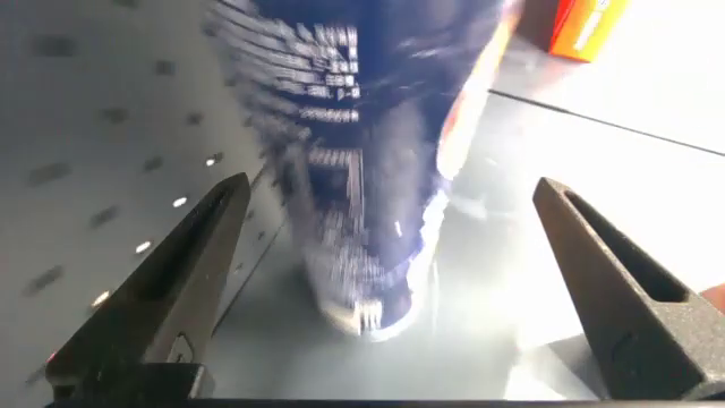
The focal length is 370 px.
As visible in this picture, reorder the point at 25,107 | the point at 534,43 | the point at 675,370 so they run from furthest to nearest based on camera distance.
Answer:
the point at 534,43, the point at 25,107, the point at 675,370

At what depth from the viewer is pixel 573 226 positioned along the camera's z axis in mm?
100

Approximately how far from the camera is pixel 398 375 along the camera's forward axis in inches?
7.61

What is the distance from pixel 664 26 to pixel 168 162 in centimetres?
49.7

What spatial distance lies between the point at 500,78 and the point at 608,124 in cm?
9.7

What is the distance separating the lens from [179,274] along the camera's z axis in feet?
0.274

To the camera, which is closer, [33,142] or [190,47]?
[33,142]

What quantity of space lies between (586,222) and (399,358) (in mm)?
132

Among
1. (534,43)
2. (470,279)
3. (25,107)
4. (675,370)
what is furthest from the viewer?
(534,43)

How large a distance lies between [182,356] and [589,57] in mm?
402

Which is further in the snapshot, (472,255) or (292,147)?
(472,255)

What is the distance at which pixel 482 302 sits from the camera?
0.219 metres

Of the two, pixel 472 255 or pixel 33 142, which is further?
pixel 472 255

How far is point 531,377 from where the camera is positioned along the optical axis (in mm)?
195

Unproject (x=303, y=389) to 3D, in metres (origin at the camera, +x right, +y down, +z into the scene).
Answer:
(-0.028, 0.089, 0.189)

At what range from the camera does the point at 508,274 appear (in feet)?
0.752

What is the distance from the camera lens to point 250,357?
7.72 inches

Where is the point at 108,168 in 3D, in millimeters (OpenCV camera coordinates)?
(-80, -14, 119)

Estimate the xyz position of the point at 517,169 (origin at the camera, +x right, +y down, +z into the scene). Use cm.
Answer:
(11.8, -3.2, 27.9)

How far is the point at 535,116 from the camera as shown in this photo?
0.311m

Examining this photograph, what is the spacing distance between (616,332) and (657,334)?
0.012 m

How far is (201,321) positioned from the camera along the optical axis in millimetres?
88

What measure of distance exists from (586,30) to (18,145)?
0.386m
